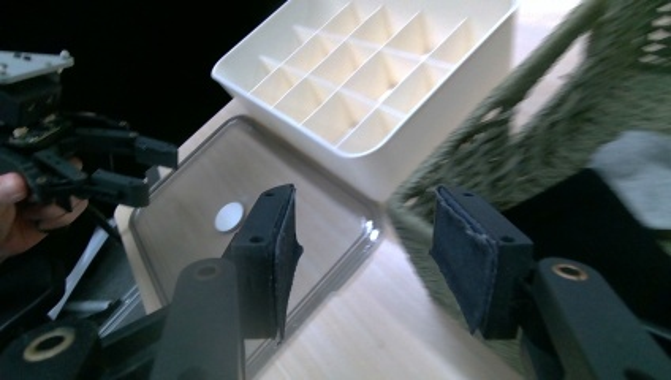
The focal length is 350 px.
Is the spot at 43,97 farther from the camera than the spot at 299,18? Write 1 for yes and 0 for no.
=> 0
The spot at 106,311 from the spot at 317,119, distance? Use a full sentence.
=> Going straight from the spot at 106,311 to the spot at 317,119 covers 1374 mm.
Compute the depth difference, the spot at 106,311 minus the spot at 269,57. Use a full sentence.
=> The additional distance from the camera to the spot at 106,311, beyond the spot at 269,57, is 843 mm.
Depth to the spot at 329,73, please. Use a full sentence.
=> Seen from the camera, the spot at 329,73 lies at a depth of 394 mm.
